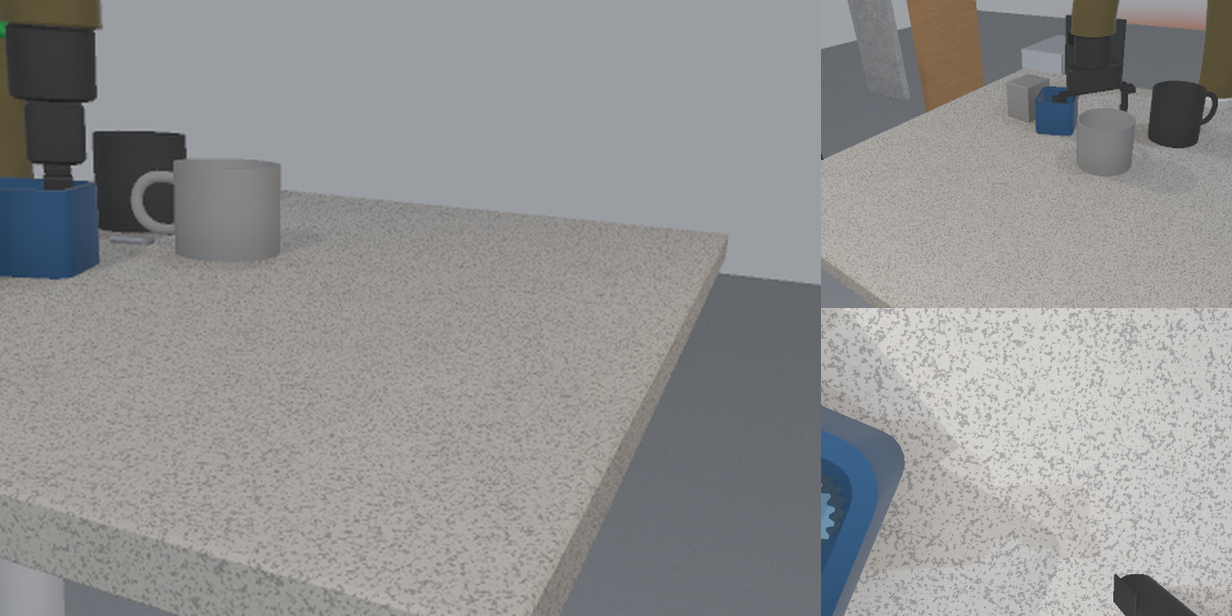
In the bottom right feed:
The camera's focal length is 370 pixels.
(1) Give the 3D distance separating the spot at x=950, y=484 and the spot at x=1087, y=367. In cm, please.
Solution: 7.1 cm
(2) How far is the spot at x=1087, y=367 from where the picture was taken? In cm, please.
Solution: 15.4 cm
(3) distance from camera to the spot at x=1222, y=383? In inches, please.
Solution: 6.6 in
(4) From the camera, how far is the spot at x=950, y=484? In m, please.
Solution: 0.146 m
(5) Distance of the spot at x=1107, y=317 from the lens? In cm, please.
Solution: 15.4 cm
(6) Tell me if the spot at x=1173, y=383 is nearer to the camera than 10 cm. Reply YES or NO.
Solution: NO
